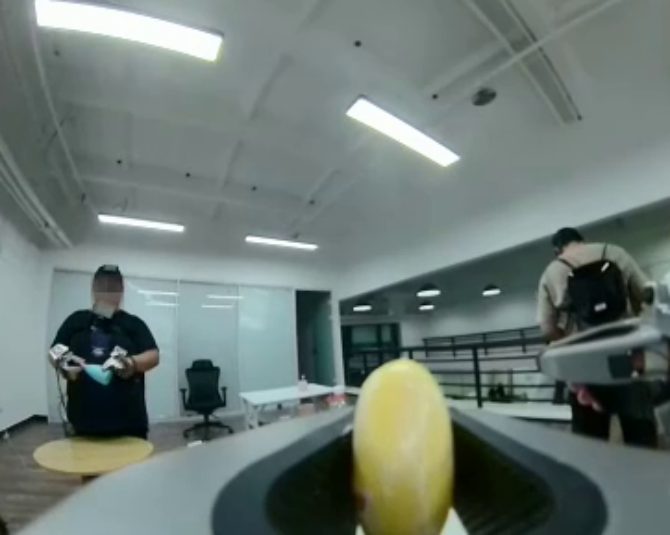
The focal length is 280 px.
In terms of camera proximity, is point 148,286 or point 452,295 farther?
point 452,295

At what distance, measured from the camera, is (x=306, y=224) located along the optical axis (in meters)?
5.68

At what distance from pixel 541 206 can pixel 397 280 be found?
255.2 centimetres

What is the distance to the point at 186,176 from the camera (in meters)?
4.17

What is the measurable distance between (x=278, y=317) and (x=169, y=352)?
2.06m

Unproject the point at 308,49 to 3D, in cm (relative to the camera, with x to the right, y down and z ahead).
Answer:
(-32.2, -197.5, 220.0)

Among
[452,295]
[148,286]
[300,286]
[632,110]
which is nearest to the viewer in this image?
[632,110]

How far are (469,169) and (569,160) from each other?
1384 millimetres

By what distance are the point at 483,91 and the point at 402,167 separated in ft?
7.56

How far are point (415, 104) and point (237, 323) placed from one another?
453.4cm

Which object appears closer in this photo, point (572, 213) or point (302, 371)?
point (572, 213)

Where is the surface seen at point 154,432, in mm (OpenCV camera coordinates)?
(-2627, 2245, 3370)

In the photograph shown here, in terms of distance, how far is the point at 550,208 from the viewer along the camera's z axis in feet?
8.27

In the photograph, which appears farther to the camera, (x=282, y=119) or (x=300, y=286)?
(x=300, y=286)

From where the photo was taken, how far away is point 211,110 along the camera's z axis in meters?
2.92

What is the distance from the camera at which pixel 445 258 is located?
3782 millimetres

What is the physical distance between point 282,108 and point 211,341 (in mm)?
3874

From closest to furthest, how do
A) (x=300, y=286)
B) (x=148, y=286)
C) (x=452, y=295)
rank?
(x=148, y=286), (x=452, y=295), (x=300, y=286)

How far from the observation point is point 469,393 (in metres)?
3.71

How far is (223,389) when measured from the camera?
12.676ft

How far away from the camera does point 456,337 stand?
16.624 ft

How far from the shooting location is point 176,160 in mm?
3742

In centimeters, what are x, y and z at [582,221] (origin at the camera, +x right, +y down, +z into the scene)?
(258.6, -52.5, 220.8)
